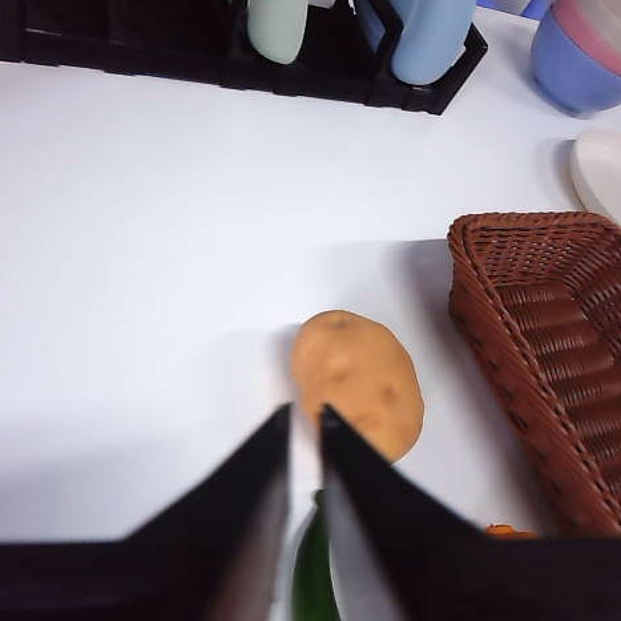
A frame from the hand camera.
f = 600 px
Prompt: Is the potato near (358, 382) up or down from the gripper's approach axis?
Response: Down.

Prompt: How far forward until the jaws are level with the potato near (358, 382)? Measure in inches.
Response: 6.4 inches.

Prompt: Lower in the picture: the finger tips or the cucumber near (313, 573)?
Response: The cucumber near (313, 573).

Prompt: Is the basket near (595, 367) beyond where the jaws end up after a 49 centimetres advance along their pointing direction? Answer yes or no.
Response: No.

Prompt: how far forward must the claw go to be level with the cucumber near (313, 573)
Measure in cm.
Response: 11.2 centimetres.

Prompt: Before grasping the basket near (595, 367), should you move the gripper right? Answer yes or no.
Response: Yes.

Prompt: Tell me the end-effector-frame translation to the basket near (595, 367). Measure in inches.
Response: 8.3 inches right, 5.0 inches down and 11.1 inches forward.

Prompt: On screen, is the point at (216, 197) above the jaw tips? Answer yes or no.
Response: Yes.

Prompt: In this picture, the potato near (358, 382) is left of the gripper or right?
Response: Right.

